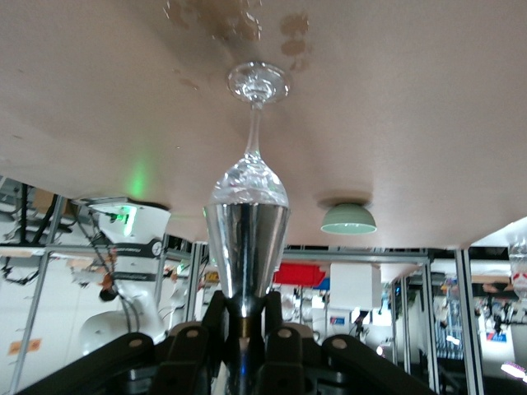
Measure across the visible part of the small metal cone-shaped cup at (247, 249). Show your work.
Physical size ~ 4.9 cm
Edge pixels: (247, 203), (247, 316)
Apparent size = 316 - 203 = 113 px
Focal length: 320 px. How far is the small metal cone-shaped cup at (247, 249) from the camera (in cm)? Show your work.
Depth = focal length * physical size / apparent size = 320 * 4.9 / 113 = 13.9 cm
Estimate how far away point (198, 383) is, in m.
0.09
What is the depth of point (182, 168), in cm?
60.2
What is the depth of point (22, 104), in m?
0.41
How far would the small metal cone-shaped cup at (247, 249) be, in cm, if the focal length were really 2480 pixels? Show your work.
Depth = focal length * physical size / apparent size = 2480 * 4.9 / 113 = 107.5 cm
